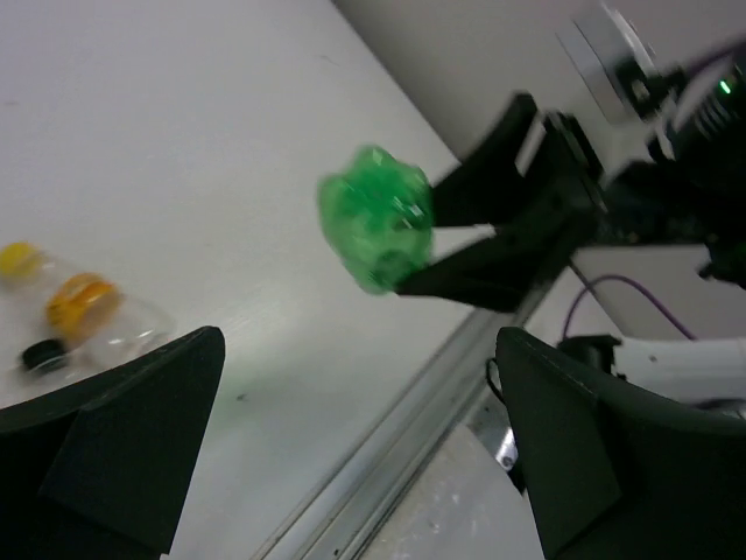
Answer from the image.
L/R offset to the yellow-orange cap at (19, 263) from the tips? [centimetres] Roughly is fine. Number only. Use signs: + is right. -28
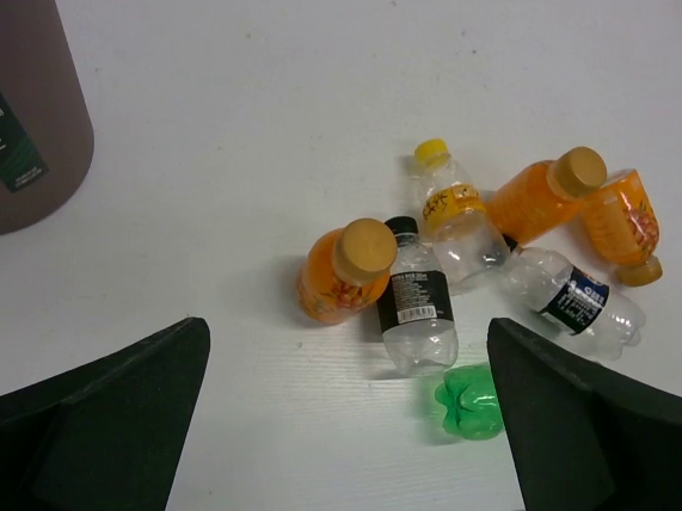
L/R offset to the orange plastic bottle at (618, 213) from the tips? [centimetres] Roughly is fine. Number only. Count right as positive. +25
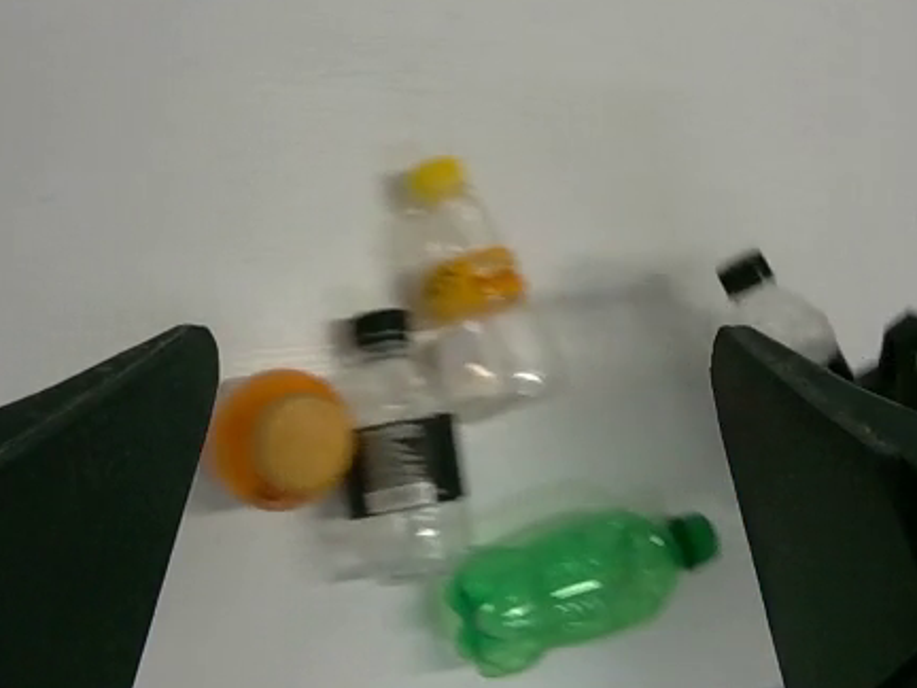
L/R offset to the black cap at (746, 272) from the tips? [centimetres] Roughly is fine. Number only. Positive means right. +16
